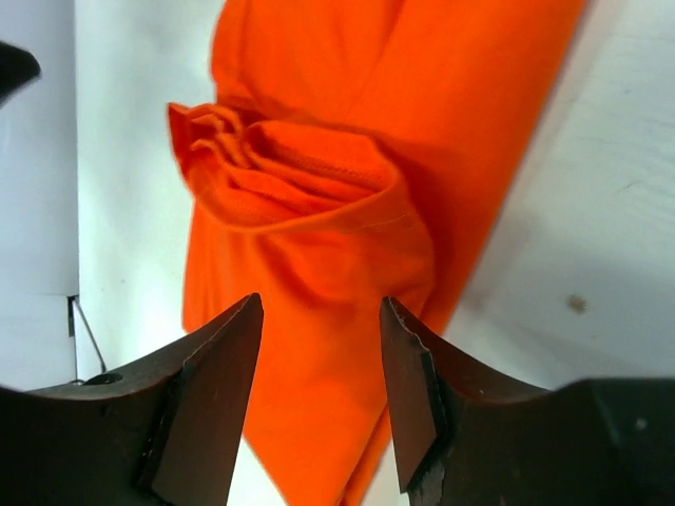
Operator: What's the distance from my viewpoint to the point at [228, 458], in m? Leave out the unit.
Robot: 0.106
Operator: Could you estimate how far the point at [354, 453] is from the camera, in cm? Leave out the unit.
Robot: 19.3
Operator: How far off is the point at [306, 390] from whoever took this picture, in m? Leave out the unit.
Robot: 0.209
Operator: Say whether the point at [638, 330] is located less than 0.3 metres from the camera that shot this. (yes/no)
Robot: yes
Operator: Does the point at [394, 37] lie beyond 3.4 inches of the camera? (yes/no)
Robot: yes
